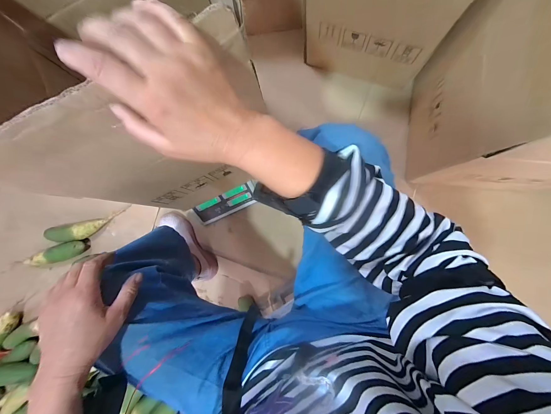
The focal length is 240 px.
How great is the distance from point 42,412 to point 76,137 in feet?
0.90

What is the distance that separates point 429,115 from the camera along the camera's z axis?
0.58 m

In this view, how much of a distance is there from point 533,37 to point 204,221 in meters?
0.76

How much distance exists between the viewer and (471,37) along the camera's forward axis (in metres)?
0.45

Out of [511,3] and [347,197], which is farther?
[511,3]

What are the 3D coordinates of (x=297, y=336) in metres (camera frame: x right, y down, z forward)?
(0.035, 0.201, 0.372)

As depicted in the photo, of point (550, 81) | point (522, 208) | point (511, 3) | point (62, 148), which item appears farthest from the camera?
point (522, 208)

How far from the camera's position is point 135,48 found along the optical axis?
6.58 inches

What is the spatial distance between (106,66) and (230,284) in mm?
708

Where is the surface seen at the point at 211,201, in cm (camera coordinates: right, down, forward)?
(-19.6, -1.6, 73.6)

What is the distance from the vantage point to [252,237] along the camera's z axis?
2.499 feet

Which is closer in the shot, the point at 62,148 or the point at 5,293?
the point at 62,148

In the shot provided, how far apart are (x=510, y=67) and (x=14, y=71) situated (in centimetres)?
72.0

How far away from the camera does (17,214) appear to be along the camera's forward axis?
35.53 inches

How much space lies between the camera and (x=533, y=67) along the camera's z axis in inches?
12.58

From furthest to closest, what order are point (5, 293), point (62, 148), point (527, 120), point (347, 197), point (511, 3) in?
point (5, 293) > point (511, 3) > point (527, 120) > point (62, 148) > point (347, 197)

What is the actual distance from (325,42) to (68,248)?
1011 mm

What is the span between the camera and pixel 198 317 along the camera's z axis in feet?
1.24

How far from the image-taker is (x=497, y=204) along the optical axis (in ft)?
2.18

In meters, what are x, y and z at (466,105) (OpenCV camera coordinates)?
(0.358, -0.189, 0.448)

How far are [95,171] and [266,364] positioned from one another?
348mm

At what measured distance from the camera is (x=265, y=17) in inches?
28.11

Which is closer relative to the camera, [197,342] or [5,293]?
[197,342]
